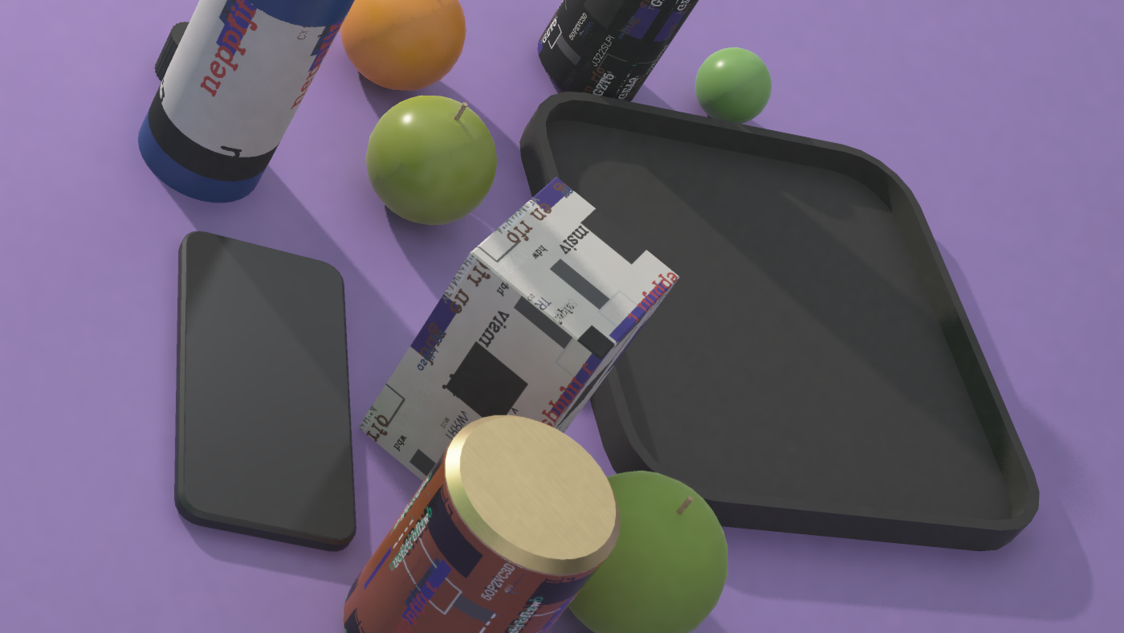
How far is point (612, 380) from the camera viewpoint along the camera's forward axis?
3.419 ft

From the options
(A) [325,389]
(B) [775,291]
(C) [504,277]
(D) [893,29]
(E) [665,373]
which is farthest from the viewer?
(D) [893,29]

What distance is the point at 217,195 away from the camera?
1.022 metres

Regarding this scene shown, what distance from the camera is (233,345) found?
0.961 metres

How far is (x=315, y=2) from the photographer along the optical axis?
37.10 inches

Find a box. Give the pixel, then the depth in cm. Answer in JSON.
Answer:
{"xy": [521, 328], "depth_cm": 90.4}

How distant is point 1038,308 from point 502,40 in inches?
13.60

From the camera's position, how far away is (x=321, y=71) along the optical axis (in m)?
1.122

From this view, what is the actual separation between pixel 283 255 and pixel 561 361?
0.569ft

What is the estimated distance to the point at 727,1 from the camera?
4.391ft

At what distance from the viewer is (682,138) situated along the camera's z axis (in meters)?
1.216

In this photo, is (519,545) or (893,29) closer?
(519,545)

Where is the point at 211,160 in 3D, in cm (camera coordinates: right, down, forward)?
(-15.8, -7.1, 100.4)

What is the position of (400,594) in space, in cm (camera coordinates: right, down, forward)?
(-6.2, 10.7, 85.7)

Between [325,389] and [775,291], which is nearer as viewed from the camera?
[325,389]

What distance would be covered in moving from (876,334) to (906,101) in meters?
0.226

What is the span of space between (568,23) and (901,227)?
0.230m

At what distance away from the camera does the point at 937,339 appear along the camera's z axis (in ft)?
3.960

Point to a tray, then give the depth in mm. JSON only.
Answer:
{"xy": [790, 332], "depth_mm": 1152}
